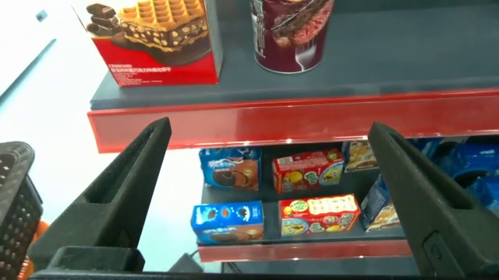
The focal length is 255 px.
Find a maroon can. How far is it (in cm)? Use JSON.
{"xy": [292, 36], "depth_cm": 21.2}
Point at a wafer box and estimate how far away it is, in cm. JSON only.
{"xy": [156, 38], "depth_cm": 20.3}
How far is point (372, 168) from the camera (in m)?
0.642
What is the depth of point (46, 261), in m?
0.064
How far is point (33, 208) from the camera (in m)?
0.299
